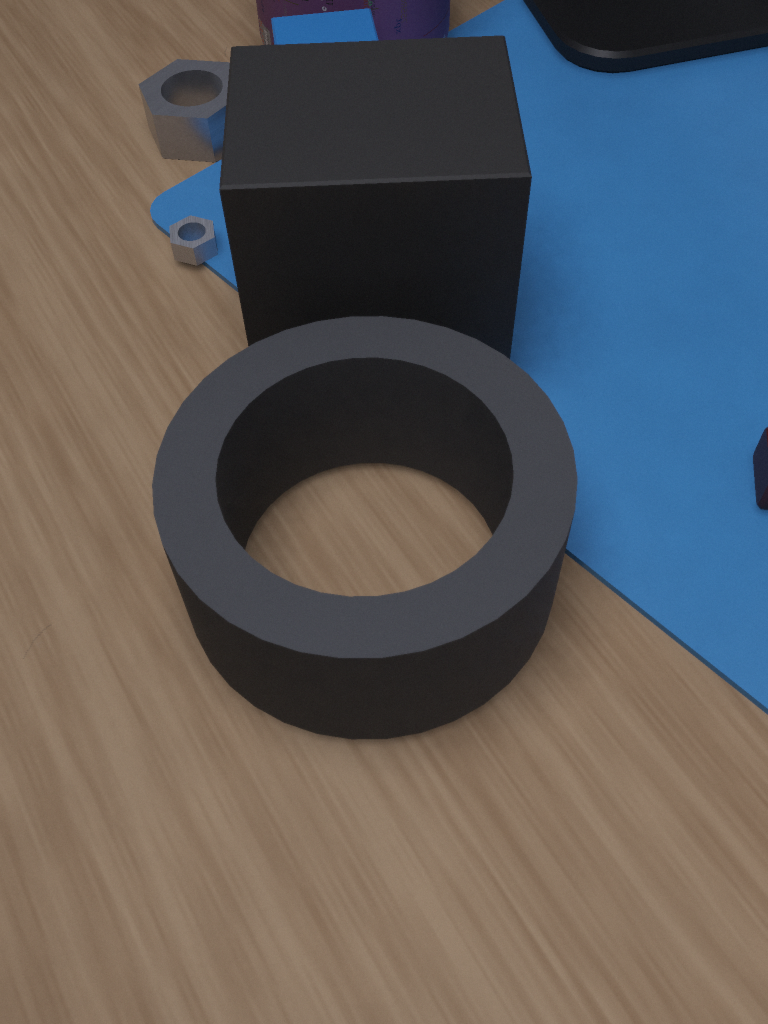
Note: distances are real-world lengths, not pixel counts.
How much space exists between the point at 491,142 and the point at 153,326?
145 millimetres

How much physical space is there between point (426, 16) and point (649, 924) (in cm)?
35.4

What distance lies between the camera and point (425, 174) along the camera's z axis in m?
0.263

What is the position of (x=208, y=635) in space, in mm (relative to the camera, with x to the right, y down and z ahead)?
(-45, 31, 257)

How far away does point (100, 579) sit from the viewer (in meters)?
0.300

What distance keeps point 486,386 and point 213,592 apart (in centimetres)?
9.3

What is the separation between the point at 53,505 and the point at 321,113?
5.62 inches

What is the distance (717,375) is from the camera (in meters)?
0.337

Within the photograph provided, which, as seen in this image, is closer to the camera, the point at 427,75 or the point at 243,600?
the point at 243,600

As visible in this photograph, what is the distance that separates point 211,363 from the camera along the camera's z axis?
1.142 feet

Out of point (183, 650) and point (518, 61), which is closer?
point (183, 650)

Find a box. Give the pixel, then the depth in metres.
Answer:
[376, 184], 0.263 metres

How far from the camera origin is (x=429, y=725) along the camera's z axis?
0.872 ft

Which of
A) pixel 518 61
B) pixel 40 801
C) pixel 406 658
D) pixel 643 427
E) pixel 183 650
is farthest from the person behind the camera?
pixel 518 61

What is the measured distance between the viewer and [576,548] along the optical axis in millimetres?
300

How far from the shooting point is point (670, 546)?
11.78 inches

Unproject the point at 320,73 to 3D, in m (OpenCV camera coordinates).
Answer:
(-0.018, -0.126, 0.290)

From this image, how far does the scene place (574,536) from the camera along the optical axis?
0.302 meters
